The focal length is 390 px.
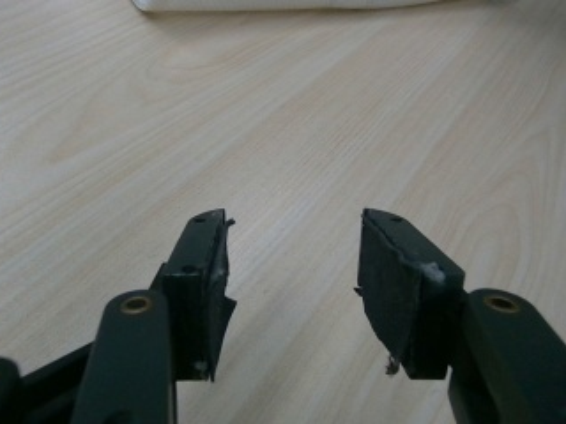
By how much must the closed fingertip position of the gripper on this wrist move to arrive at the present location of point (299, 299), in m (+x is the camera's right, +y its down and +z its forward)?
(0.003, 0.028, 0.043)

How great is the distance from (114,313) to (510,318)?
66mm

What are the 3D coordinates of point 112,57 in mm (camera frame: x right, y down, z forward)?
(-102, -92, 223)

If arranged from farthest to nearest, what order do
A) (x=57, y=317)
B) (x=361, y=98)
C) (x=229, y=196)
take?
(x=361, y=98), (x=229, y=196), (x=57, y=317)

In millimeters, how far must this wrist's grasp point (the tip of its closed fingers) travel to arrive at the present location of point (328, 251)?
61

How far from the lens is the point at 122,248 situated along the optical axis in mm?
155

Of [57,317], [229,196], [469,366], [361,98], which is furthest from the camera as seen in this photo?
[361,98]

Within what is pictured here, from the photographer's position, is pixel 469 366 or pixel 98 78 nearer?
pixel 469 366

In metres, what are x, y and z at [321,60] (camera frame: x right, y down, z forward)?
(0.025, -0.101, 0.258)

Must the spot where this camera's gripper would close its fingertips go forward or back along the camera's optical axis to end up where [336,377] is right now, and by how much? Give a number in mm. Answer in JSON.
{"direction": "forward", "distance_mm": 28}

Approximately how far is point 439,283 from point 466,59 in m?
0.279

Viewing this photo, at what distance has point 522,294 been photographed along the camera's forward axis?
177mm

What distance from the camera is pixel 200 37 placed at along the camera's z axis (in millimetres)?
252

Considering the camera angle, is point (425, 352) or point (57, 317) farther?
point (57, 317)

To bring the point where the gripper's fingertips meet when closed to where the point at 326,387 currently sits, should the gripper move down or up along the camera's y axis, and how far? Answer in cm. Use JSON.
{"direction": "down", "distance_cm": 5.6}

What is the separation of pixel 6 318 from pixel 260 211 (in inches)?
4.22

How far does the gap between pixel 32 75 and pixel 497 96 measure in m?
0.295

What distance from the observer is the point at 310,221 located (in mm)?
180

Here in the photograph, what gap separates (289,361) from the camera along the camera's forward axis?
142 mm

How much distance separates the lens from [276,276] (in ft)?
0.527

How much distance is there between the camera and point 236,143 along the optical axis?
0.655 feet

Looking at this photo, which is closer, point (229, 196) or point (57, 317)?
point (57, 317)

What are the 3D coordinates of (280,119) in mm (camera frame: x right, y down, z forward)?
(-2, -52, 217)

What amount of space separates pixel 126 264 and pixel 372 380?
105 millimetres

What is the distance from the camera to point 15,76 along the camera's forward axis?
0.655 feet

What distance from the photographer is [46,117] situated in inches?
7.38

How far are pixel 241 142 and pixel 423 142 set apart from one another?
107mm
